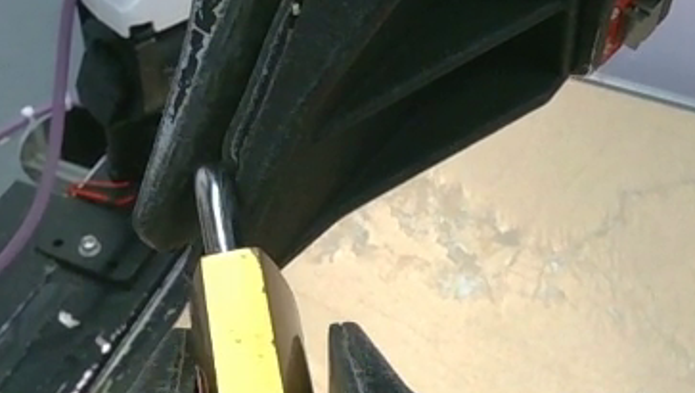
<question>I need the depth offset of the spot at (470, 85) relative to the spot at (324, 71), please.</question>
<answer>3.4 cm</answer>
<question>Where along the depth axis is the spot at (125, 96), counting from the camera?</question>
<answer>47.0 cm</answer>
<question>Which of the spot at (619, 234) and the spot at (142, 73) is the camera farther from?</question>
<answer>the spot at (619, 234)</answer>
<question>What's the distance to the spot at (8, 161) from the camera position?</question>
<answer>56.1 cm</answer>
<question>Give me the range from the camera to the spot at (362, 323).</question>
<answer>49.7 cm</answer>
